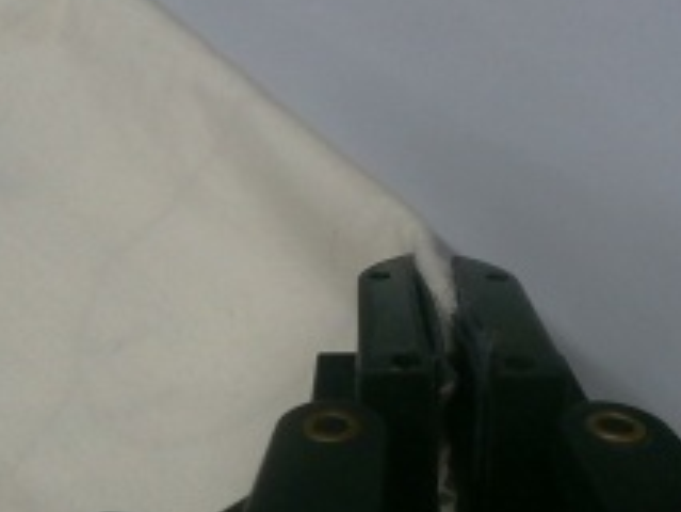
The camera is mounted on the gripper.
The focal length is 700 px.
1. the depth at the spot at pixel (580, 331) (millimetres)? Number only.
127
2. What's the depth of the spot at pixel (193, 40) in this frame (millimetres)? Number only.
177
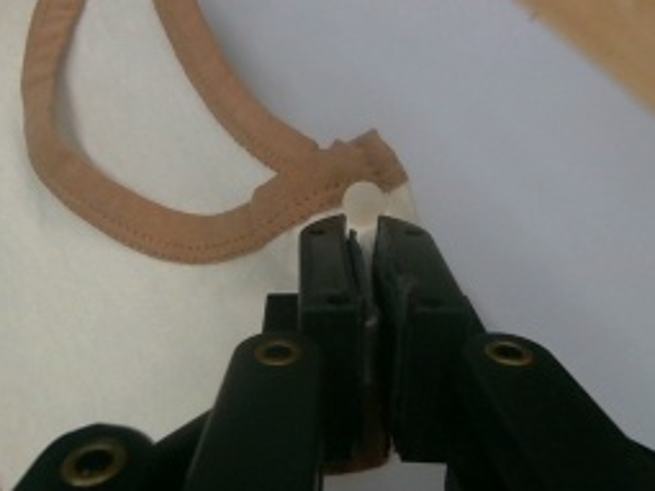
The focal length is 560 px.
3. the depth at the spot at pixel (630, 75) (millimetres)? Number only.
266
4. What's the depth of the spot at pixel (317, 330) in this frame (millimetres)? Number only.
76
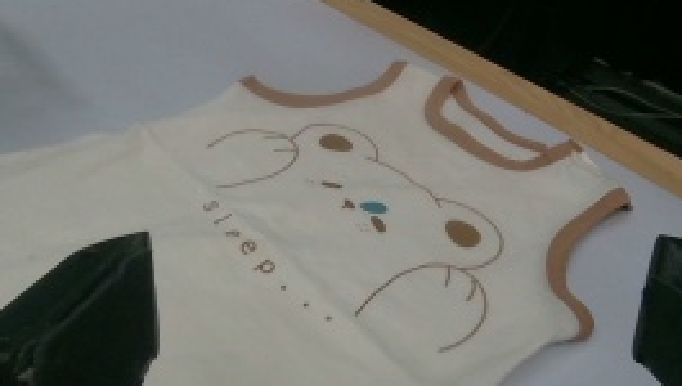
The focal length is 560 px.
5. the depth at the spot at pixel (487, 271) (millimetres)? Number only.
303
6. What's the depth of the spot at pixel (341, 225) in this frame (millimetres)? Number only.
316
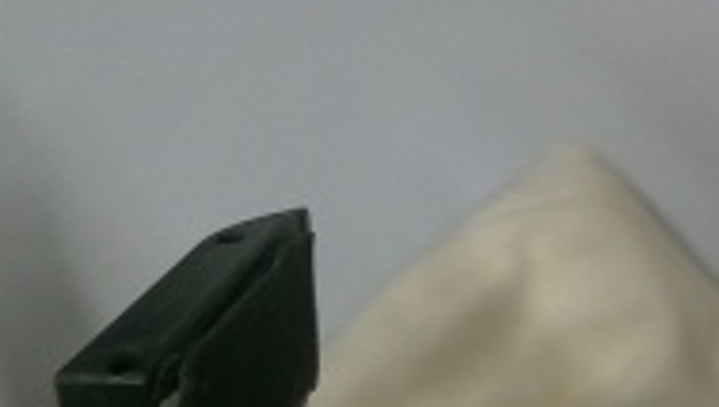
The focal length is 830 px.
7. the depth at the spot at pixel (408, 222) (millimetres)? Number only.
184
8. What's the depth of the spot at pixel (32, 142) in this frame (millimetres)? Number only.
231
